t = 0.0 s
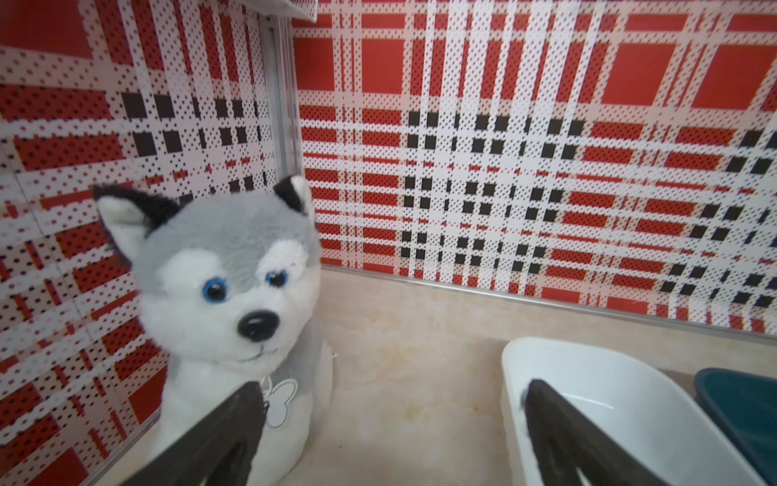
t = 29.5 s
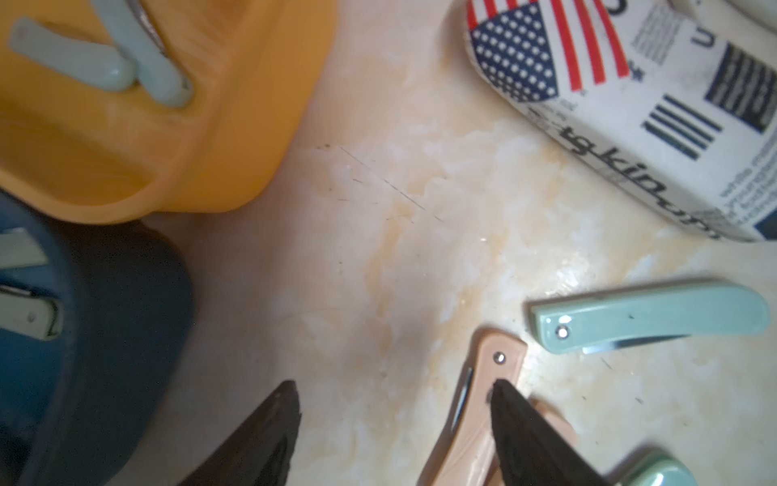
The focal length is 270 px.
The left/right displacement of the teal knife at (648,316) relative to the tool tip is 5 inches right.
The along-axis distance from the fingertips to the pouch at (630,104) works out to 2 inches.
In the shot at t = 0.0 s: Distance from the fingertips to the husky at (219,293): 5 inches.
